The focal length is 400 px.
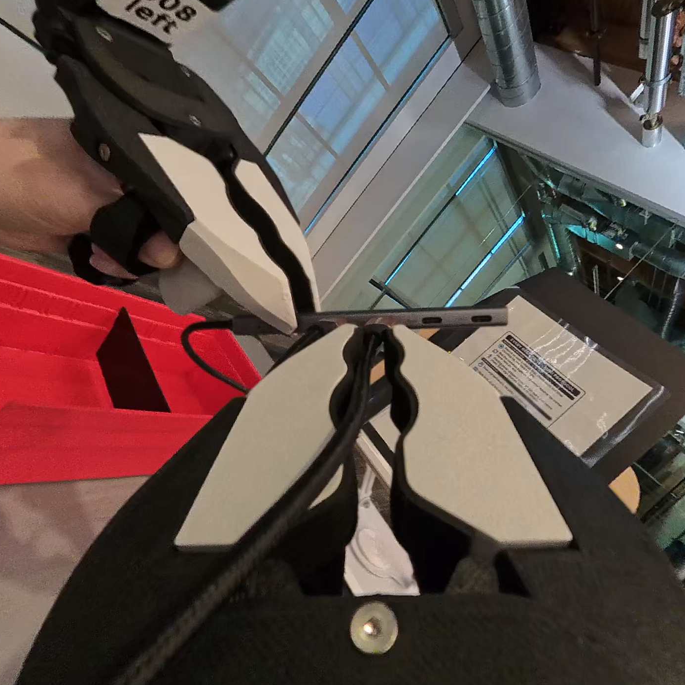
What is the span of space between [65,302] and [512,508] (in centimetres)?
53.7

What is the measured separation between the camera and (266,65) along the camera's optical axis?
107.76 inches

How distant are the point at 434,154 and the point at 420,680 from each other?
3738mm

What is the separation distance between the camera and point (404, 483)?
0.072 meters

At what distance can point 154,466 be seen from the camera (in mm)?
441

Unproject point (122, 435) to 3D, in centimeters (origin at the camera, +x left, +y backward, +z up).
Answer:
(19.3, -37.6, -8.4)

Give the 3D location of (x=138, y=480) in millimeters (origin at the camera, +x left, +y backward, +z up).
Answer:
(209, -438, -146)

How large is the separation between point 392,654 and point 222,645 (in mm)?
21

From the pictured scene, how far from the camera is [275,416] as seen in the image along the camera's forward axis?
0.091 meters

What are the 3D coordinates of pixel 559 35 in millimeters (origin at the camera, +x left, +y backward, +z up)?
(-1735, -3035, 2424)

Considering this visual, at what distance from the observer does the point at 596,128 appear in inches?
106.12

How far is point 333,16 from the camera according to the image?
2746 mm

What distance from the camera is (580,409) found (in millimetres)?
450

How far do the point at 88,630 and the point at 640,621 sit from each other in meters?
0.075

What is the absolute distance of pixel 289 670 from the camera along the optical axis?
4.6 centimetres

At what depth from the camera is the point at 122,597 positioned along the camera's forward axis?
60mm
